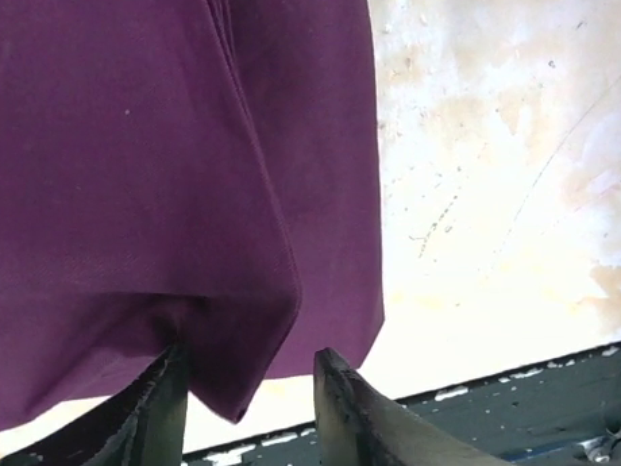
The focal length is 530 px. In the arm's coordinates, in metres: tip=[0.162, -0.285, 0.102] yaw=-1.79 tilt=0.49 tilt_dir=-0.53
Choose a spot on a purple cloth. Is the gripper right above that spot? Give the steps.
Purple cloth: pixel (77, 170)
Spot straight below the gripper: (243, 332)
Offset right in the image ≈ -0.047 m
Offset up in the image ≈ 0.049 m
Image right, in the arm's axes = (cos(yaw), sin(yaw)) = (cos(-1.79), sin(-1.79)) = (-0.217, -0.976)
Image up, in the arm's axes = (-sin(yaw), cos(yaw)) = (0.976, -0.217)
Move = offset right * image right + offset up * image up = -0.047 * (-0.217, -0.976) + 0.049 * (0.976, -0.217) = (0.058, 0.035) m
Goal = tip + move = (0.162, -0.285) + (0.058, 0.035) = (0.220, -0.250) m
Length of the move = sqrt(0.058^2 + 0.035^2) = 0.068 m
Lined up (within 0.02 m)? 0.068 >= 0.02, so no
